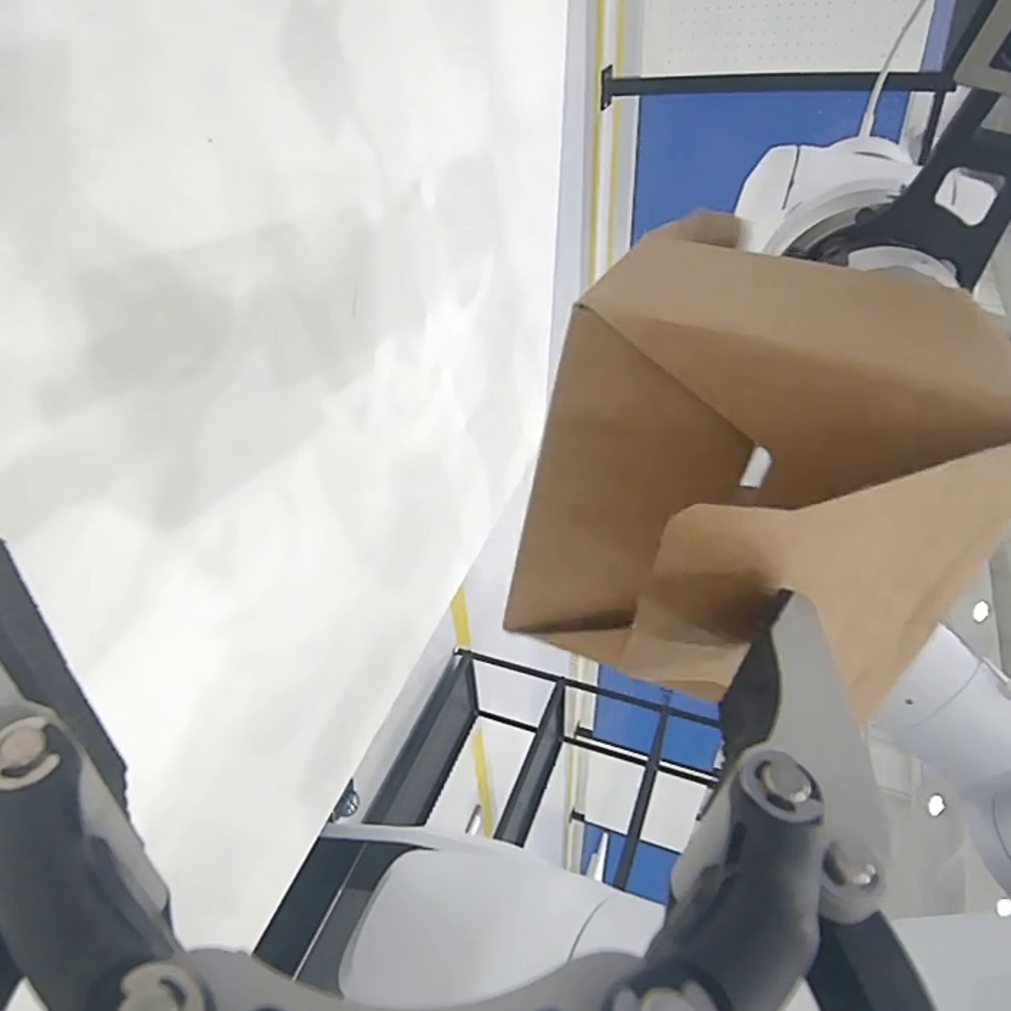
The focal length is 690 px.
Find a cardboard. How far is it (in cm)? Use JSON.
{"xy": [905, 426], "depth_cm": 10.9}
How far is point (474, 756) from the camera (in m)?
2.80
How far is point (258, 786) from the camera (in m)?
0.36
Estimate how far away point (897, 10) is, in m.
2.07
